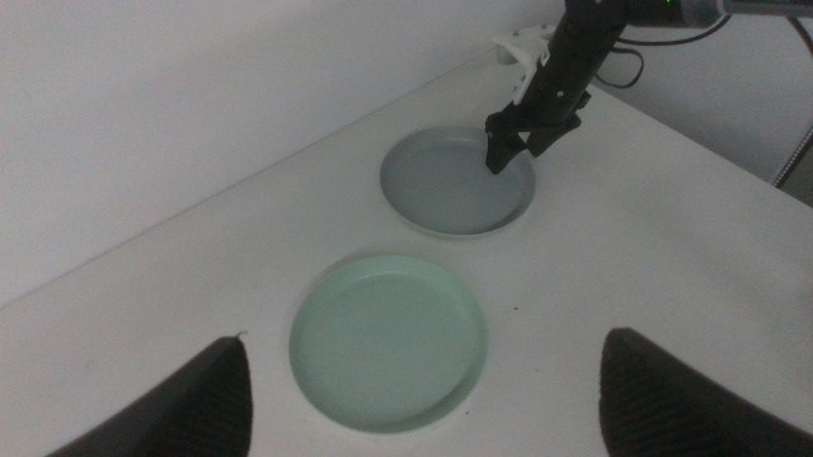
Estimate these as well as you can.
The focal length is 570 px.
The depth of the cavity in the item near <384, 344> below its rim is 0.6 inches.
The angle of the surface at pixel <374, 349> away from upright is 87 degrees.
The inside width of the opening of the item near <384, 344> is 6.9 inches.
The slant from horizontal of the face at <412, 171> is 2 degrees.
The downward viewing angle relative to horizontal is 48 degrees.
